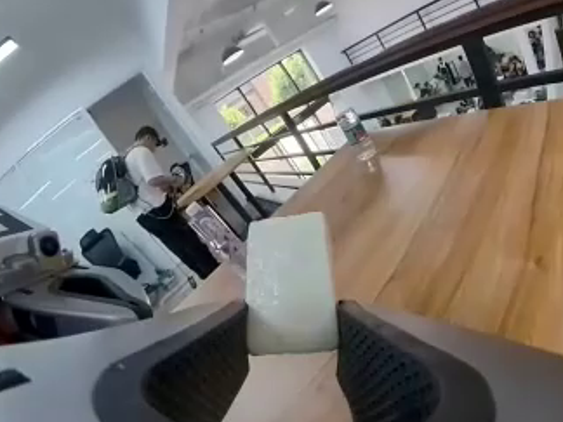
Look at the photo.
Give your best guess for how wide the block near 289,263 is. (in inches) Approximately 1.4 inches.
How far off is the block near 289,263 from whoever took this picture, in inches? 4.2 inches.
